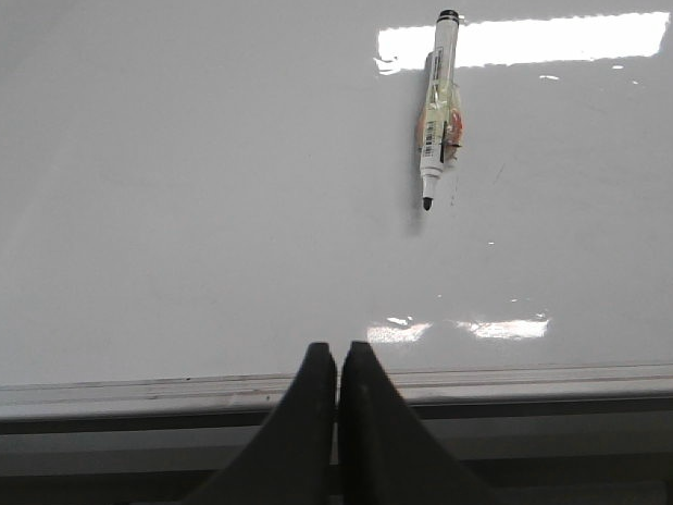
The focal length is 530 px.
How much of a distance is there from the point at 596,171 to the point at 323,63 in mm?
200

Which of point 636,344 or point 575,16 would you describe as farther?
point 575,16

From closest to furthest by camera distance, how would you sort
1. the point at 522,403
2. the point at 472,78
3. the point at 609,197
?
the point at 522,403 < the point at 609,197 < the point at 472,78

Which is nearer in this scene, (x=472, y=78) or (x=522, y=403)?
(x=522, y=403)

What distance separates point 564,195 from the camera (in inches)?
13.88

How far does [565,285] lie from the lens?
33.8cm

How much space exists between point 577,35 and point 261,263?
0.914 feet

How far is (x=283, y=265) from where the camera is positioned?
13.42 inches

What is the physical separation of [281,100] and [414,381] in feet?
0.677

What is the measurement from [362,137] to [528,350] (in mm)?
173

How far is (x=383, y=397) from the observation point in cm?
9.1

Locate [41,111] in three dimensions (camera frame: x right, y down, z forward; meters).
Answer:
(-0.202, -0.097, 0.368)

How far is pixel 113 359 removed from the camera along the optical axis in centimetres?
32.7

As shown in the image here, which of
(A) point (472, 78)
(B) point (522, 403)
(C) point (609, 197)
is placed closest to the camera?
(B) point (522, 403)

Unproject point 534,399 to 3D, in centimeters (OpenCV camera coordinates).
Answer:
(11.6, 8.6, 32.0)

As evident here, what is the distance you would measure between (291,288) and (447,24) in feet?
0.680

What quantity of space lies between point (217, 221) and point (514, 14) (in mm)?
261

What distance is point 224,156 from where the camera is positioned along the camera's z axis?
0.359 m

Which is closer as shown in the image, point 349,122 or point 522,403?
point 522,403

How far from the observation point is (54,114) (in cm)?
36.7

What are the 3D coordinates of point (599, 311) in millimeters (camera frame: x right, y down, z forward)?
(162, 36, 335)

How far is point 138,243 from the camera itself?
1.131ft

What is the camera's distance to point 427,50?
1.248 feet
